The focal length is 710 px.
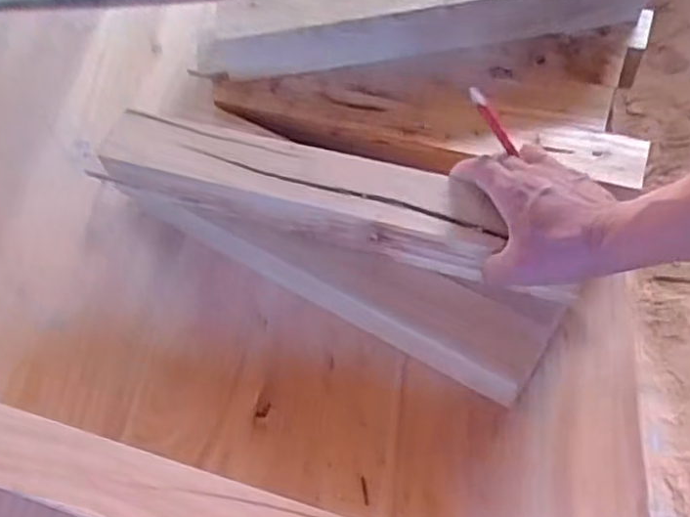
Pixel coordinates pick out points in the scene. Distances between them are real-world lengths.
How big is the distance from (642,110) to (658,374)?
0.543 metres

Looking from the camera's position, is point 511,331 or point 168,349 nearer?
point 511,331

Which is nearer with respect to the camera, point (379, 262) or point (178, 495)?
point (178, 495)

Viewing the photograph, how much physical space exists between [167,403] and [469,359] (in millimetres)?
277

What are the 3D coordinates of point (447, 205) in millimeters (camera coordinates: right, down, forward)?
(82, -43, 571)

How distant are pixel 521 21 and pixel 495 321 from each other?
314 mm

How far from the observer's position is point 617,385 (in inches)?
23.34

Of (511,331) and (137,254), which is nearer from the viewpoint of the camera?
(511,331)

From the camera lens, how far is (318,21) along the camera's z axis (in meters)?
0.711

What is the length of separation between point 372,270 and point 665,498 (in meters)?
0.744

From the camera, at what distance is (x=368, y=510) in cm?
57.2

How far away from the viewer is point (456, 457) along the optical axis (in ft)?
1.928

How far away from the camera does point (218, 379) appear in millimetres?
649

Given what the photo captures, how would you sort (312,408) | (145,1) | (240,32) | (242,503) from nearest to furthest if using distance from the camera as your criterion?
1. (242,503)
2. (312,408)
3. (240,32)
4. (145,1)

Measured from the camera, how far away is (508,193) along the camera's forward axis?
522mm

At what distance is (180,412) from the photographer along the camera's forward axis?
0.636 metres

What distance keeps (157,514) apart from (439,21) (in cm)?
50.7

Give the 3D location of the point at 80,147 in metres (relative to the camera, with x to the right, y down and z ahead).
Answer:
(-0.294, -0.124, 0.797)

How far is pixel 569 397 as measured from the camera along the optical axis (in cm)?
59.5

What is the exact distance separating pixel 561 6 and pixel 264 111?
0.311 meters

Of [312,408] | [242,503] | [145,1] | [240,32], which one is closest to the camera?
[242,503]

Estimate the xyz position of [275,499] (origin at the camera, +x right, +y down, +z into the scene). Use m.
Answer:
(-0.052, 0.179, 0.525)

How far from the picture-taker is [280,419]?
2.031ft
